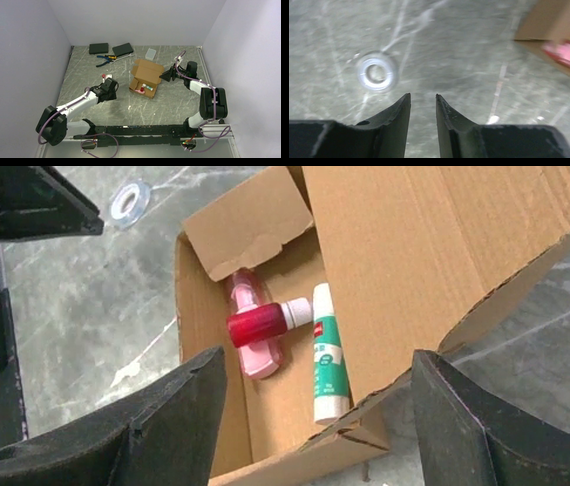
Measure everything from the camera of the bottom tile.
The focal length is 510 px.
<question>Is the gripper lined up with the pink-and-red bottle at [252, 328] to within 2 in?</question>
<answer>No.</answer>
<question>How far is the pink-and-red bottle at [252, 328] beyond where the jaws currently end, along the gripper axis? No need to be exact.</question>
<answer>I'd say 10 cm.</answer>
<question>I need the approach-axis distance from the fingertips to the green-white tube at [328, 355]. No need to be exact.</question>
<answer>8 cm in the pointing direction.</answer>
